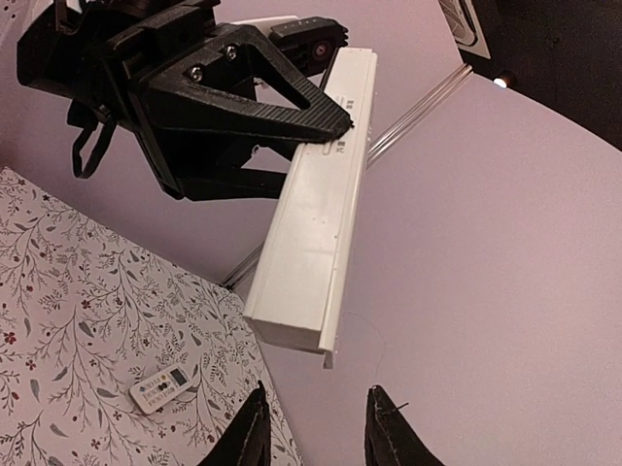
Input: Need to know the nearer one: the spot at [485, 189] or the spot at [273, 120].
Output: Looks like the spot at [273, 120].
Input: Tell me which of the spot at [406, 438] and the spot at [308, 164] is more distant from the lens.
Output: The spot at [308, 164] is more distant.
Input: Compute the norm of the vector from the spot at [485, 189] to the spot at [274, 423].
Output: The distance is about 67.5 cm.
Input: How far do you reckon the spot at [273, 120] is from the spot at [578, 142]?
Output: I get 76.4 cm.
